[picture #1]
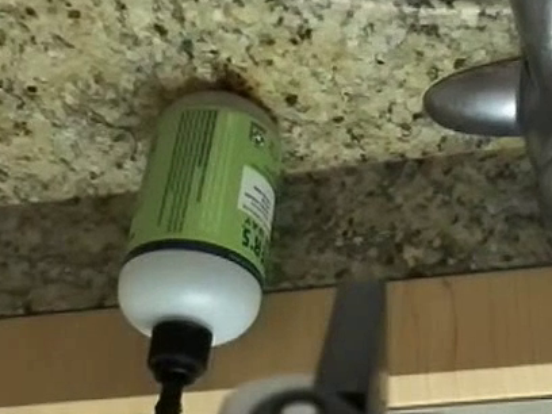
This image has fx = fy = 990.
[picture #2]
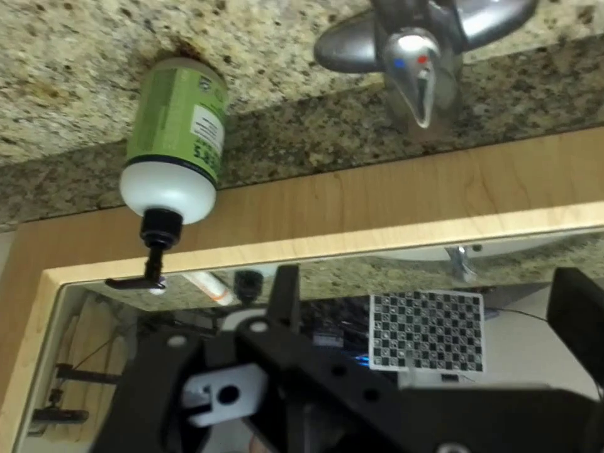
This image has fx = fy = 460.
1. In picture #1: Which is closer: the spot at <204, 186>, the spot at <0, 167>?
The spot at <204, 186> is closer to the camera.
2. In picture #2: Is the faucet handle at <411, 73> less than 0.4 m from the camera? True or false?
true
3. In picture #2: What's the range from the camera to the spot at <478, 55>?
It's roughly 0.331 m from the lens.
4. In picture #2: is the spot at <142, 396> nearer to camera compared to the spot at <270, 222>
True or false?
true
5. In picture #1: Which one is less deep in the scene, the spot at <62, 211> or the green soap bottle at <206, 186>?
The green soap bottle at <206, 186> is closest.
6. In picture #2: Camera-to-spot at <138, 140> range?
Looks like 0.335 m.
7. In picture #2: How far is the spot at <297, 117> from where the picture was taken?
The camera is 0.390 m from the spot at <297, 117>.
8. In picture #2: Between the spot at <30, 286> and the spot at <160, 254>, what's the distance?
The distance is about 0.187 m.
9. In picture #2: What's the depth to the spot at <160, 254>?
That's 0.328 m.
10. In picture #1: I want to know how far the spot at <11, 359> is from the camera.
It's about 0.571 m away.
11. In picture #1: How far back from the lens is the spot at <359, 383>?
About 0.126 m from the camera.
